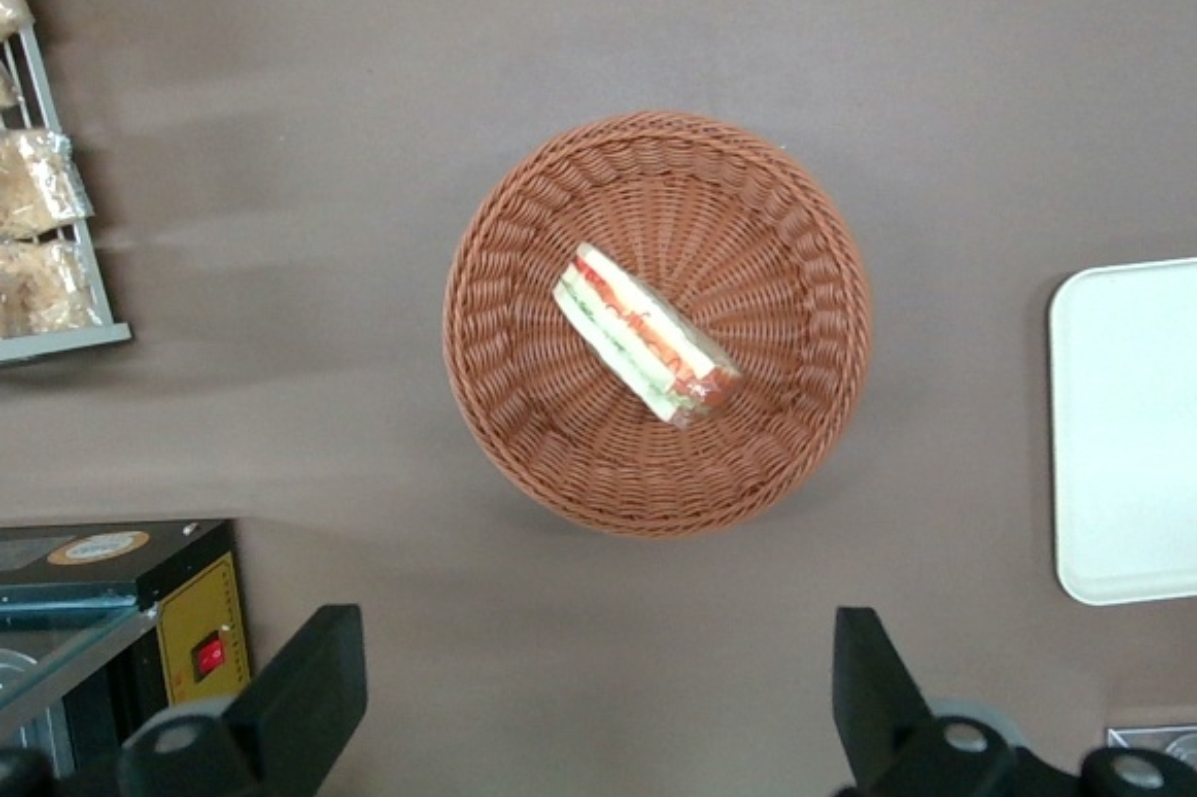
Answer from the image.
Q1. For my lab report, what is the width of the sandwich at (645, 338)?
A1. approximately 2.1in

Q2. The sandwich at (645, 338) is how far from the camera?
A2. approximately 19.6in

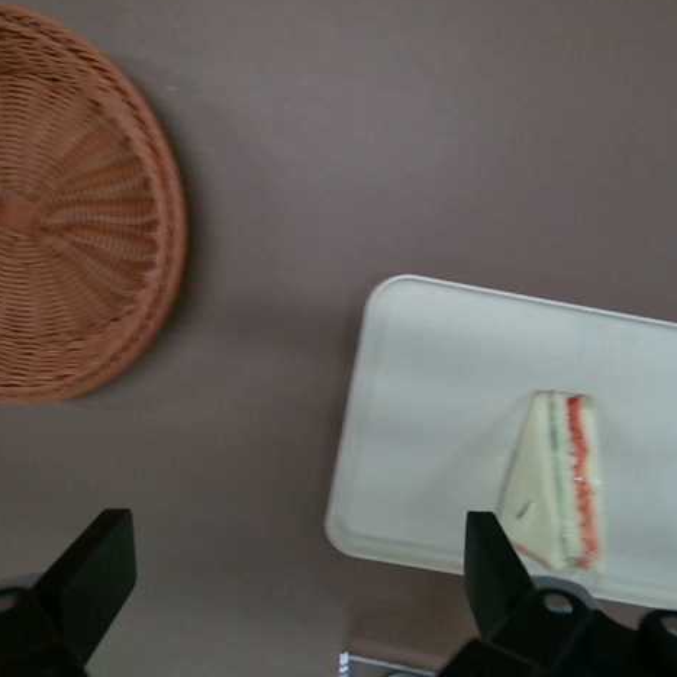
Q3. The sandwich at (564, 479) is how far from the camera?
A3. approximately 17.5in

